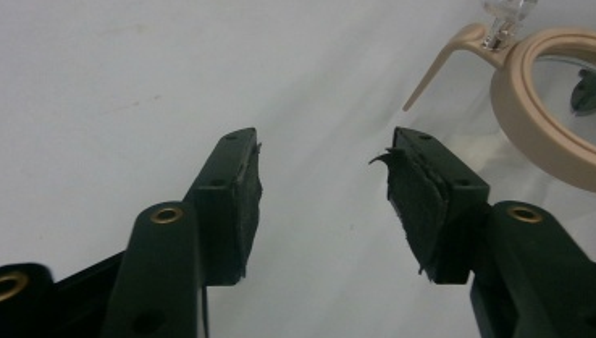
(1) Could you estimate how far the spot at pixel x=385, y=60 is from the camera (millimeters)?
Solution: 273 mm or so.
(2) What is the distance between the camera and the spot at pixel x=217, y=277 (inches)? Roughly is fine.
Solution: The camera is 3 in from the spot at pixel x=217, y=277.
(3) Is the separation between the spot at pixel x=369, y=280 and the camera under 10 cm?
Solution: nope
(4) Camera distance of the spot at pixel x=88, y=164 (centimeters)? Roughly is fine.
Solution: Roughly 21 cm from the viewpoint.
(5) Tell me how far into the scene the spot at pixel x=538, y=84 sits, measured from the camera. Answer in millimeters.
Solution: The camera is 274 mm from the spot at pixel x=538, y=84.
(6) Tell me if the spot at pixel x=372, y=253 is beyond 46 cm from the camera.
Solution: nope
